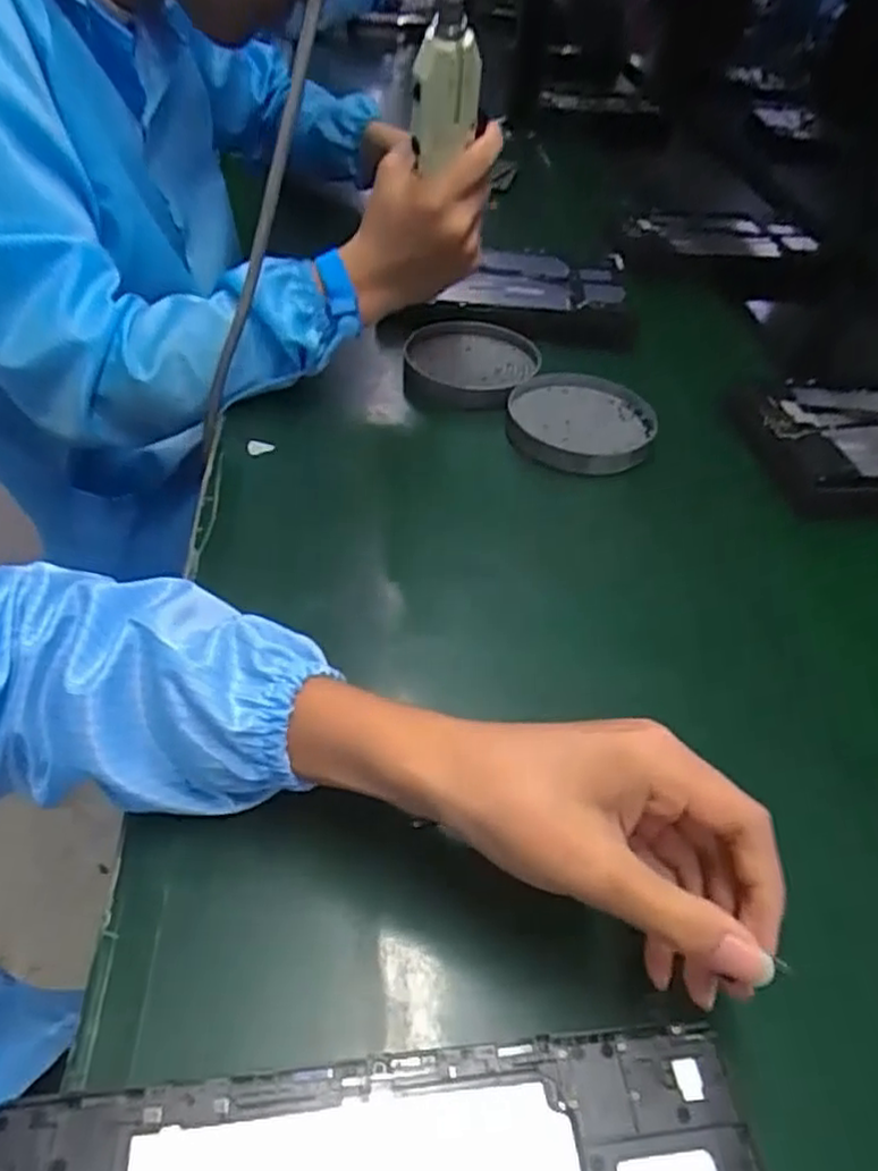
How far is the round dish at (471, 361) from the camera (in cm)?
65.9
